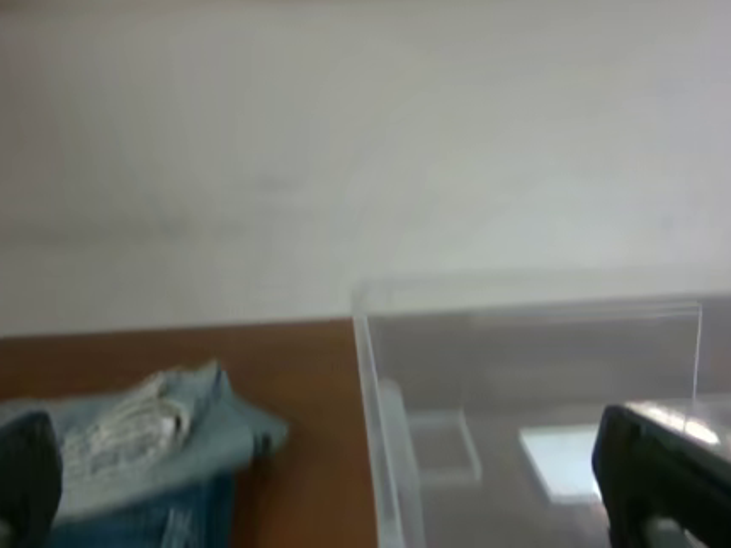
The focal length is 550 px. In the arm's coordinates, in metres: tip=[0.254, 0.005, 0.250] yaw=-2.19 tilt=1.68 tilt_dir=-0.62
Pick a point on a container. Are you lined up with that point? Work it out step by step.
Container: pixel (502, 358)
Spot straight below the gripper: below the picture
Error right in the picture ~ 0.139 m
Error up in the picture ~ 0.334 m
Picture right, in the arm's axes = (cos(yaw), sin(yaw)) = (cos(-2.19), sin(-2.19)) = (-0.580, -0.814)
Picture up, in the arm's axes = (-sin(yaw), cos(yaw)) = (0.814, -0.580)
Move = error right * picture right + error up * picture up = 0.139 * (-0.580, -0.814) + 0.334 * (0.814, -0.580) = (0.191, -0.307) m
Goal = tip + move = (0.254, 0.005) + (0.191, -0.307) = (0.445, -0.302) m
Distance to move = sqrt(0.191**2 + (-0.307)**2) = 0.362 m
Lined up (within 0.02 m)? 0.362 >= 0.02, so no
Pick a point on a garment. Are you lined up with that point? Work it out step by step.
Garment: pixel (150, 438)
Spot straight below the gripper: below the picture
Error right in the picture ~ -0.117 m
Error up in the picture ~ 0.199 m
Picture right, in the arm's axes = (cos(yaw), sin(yaw)) = (cos(-2.19), sin(-2.19)) = (-0.580, -0.814)
Picture up, in the arm's axes = (-sin(yaw), cos(yaw)) = (0.814, -0.580)
Move = error right * picture right + error up * picture up = -0.117 * (-0.580, -0.814) + 0.199 * (0.814, -0.580) = (0.230, -0.020) m
Goal = tip + move = (0.254, 0.005) + (0.230, -0.020) = (0.484, -0.015) m
Distance to move = sqrt(0.230**2 + (-0.020)**2) = 0.231 m
Lined up (within 0.02 m)? 0.231 >= 0.02, so no
